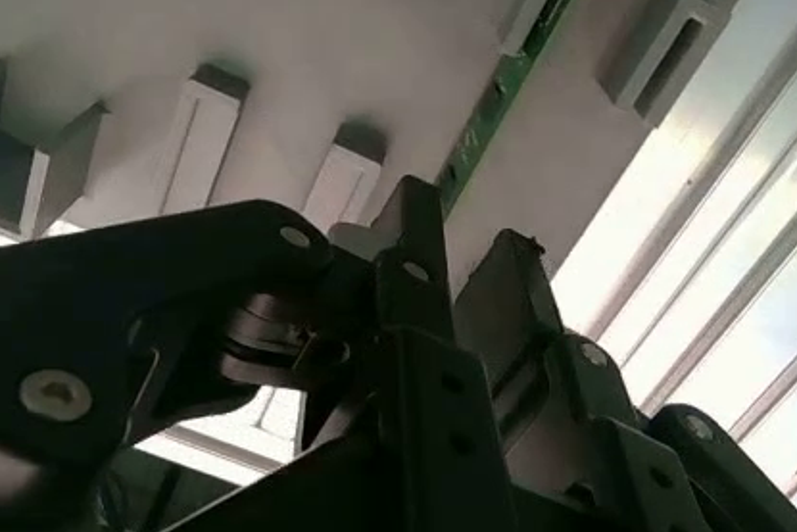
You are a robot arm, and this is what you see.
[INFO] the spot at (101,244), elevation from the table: 15.3 cm
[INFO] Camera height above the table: 23.5 cm
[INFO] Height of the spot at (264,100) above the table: 0.0 cm
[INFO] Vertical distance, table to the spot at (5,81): 0.0 cm
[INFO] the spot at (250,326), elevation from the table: 14.3 cm
